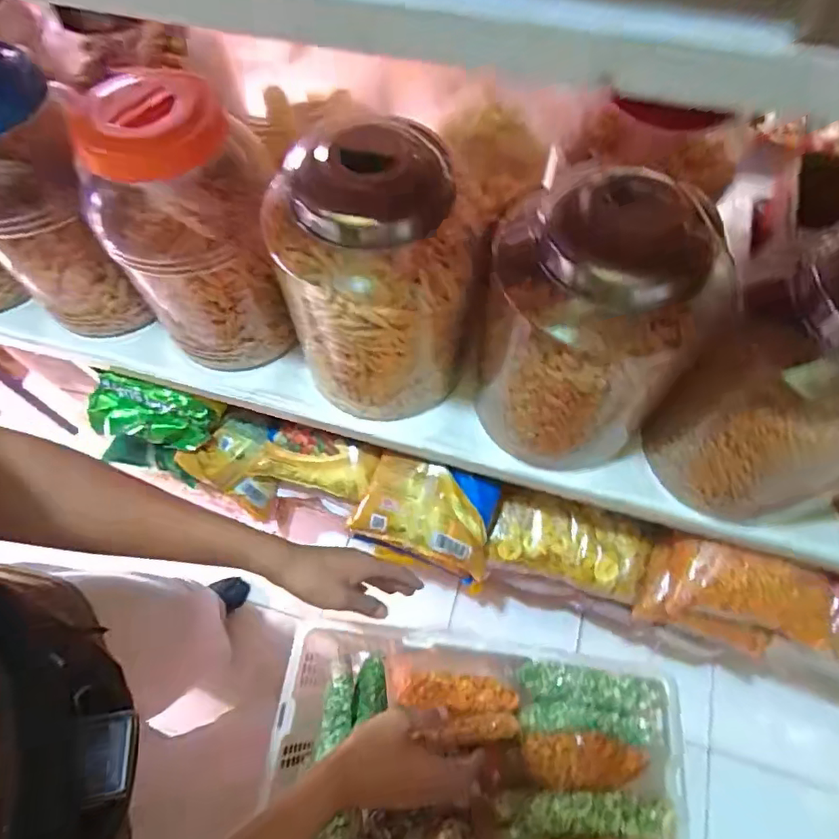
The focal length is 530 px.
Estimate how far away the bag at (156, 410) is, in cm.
91.9
